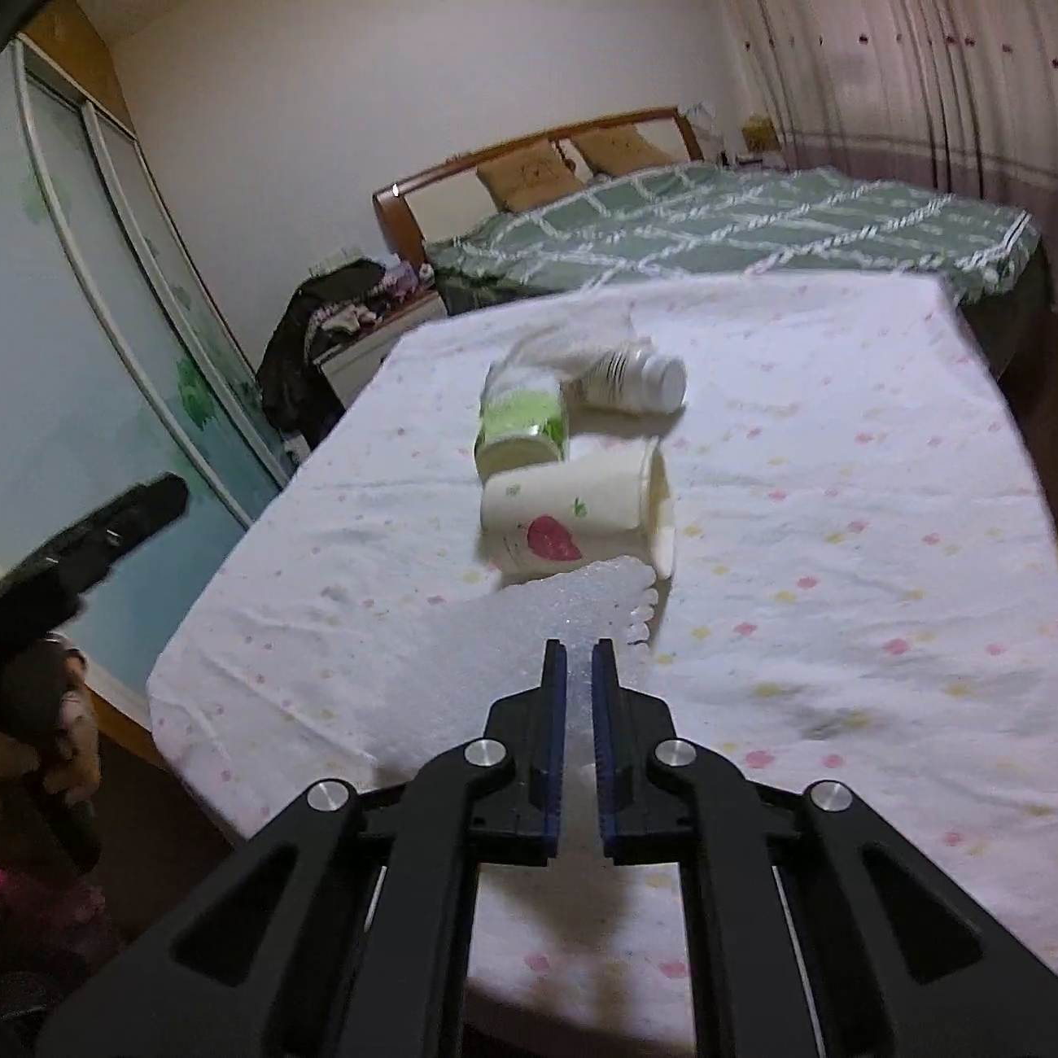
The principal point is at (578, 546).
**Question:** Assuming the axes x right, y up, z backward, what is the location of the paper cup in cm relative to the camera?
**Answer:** 1.3, 1.2, -21.6

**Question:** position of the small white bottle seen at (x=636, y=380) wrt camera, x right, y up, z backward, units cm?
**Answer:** 4.1, 10.2, -32.4

